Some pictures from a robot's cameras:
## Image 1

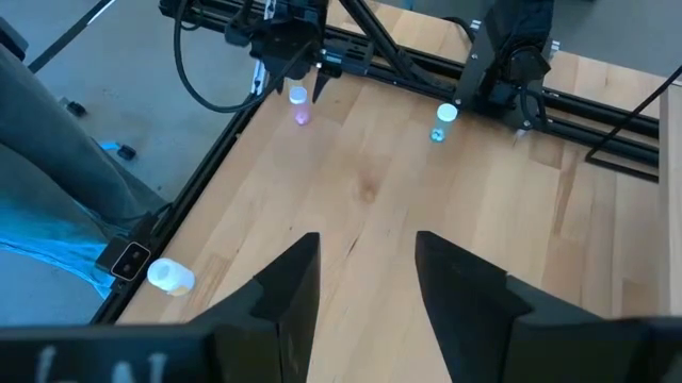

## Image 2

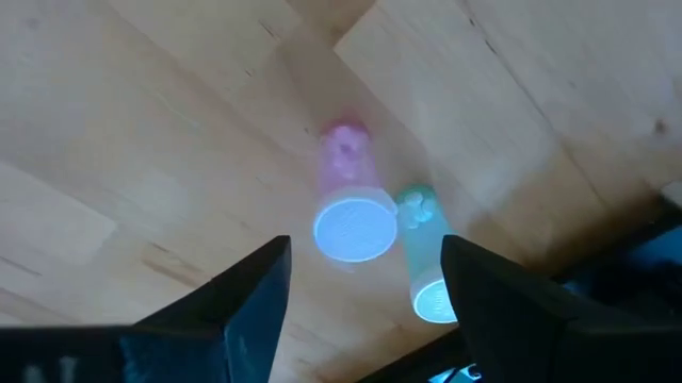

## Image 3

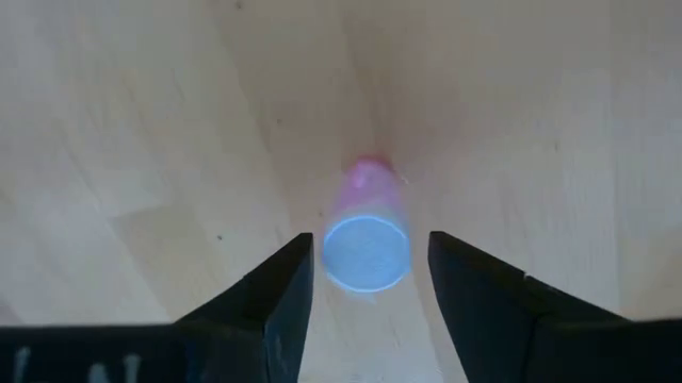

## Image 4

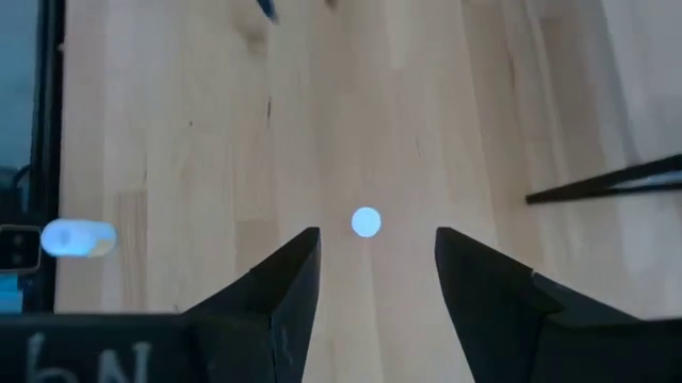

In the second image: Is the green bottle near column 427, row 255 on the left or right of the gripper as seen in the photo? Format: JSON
{"estimate": "right"}

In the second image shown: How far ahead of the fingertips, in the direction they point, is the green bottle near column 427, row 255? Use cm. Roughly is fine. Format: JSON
{"estimate_cm": 3}

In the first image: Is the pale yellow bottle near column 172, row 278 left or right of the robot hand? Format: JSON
{"estimate": "left"}

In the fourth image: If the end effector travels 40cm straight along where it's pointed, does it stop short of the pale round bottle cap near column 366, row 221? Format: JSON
{"estimate": false}

